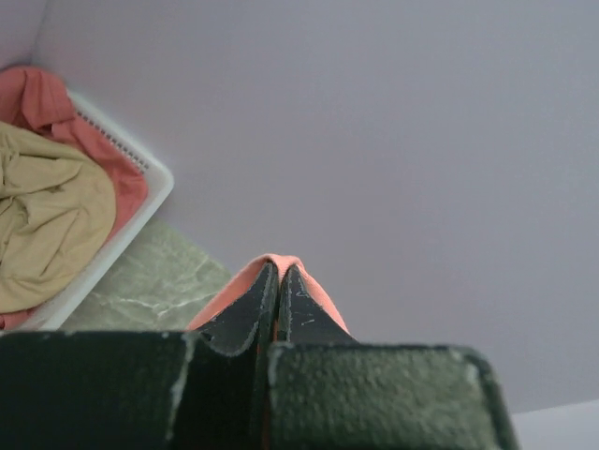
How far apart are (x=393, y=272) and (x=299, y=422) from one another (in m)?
0.645

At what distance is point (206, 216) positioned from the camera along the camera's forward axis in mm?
658

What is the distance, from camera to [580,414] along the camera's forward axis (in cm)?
77.5

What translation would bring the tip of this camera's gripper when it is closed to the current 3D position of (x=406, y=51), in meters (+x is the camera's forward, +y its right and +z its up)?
(0.272, 0.132, 0.222)

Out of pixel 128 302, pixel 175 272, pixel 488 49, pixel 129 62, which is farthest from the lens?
pixel 175 272

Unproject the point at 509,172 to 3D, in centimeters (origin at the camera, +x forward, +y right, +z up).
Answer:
(48.7, 28.4, 7.4)

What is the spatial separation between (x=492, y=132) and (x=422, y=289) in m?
0.306

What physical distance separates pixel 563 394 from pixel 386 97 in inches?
30.08

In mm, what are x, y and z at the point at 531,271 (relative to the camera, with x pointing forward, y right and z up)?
(583, 375, -71)

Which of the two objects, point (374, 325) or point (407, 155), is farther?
point (374, 325)

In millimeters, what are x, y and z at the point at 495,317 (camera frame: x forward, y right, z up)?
(667, 363, -165)

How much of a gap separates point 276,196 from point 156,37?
0.907 feet

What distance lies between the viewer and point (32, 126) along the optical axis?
0.524 meters

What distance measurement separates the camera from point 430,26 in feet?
1.316

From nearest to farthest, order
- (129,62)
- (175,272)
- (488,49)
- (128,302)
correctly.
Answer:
1. (488,49)
2. (129,62)
3. (128,302)
4. (175,272)

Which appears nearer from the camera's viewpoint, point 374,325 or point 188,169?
point 188,169

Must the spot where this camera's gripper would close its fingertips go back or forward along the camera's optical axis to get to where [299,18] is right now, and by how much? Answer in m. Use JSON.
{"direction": "forward", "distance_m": 0.274}

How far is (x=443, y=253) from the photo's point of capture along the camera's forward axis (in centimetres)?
59.9

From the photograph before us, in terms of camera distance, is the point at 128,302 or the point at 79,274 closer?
the point at 79,274

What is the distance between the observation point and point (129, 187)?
59.6 centimetres

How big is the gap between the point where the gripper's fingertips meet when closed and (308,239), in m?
0.494

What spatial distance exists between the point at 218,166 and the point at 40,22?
302 millimetres

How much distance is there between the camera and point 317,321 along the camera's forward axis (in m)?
0.088

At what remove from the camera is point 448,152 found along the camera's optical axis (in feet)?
1.600

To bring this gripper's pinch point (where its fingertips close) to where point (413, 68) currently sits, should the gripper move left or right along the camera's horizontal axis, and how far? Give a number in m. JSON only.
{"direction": "right", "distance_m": 0.143}

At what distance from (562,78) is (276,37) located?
331mm

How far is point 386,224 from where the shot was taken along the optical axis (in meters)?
0.586
